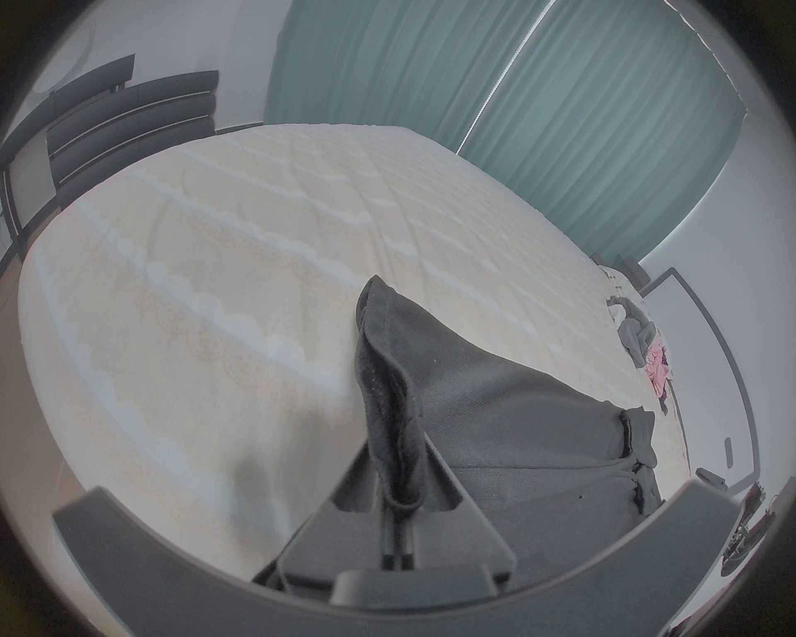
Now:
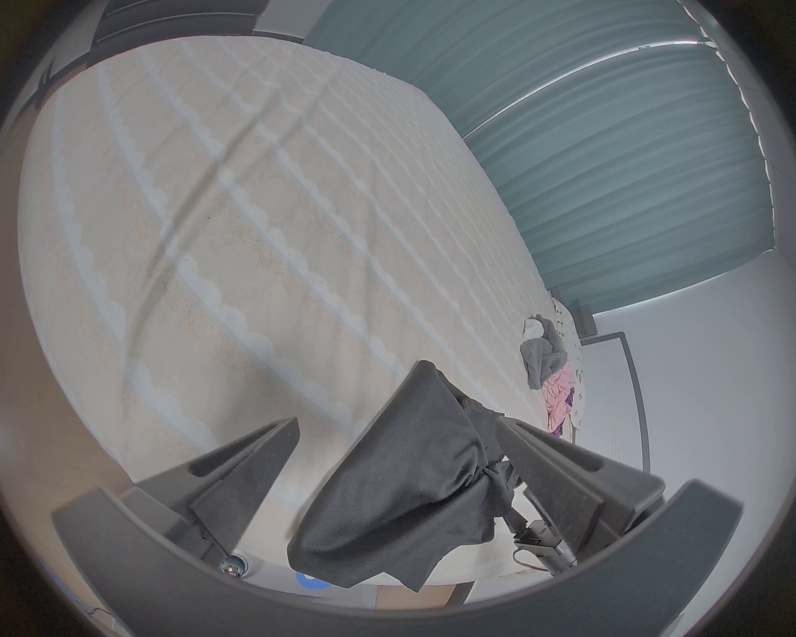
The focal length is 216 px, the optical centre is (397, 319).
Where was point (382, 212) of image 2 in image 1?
[514, 281]
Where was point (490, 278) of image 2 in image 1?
[577, 287]
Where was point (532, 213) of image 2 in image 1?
[548, 194]
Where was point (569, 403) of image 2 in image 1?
[665, 363]
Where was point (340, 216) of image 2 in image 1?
[506, 309]
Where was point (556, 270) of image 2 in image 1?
[590, 236]
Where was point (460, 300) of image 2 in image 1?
[583, 328]
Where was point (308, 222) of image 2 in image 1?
[500, 332]
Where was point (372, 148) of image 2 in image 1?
[458, 214]
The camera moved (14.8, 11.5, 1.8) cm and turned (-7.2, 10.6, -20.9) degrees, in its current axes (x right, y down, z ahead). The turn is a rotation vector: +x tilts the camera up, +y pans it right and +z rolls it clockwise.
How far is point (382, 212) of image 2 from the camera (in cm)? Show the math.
In image 1: (514, 281)
Lens distortion: too large to triangulate
Depth by eye ≈ 28.3 cm
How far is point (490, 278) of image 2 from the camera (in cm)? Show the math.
In image 1: (577, 287)
Lens distortion: too large to triangulate
Depth by eye ≈ 49.8 cm
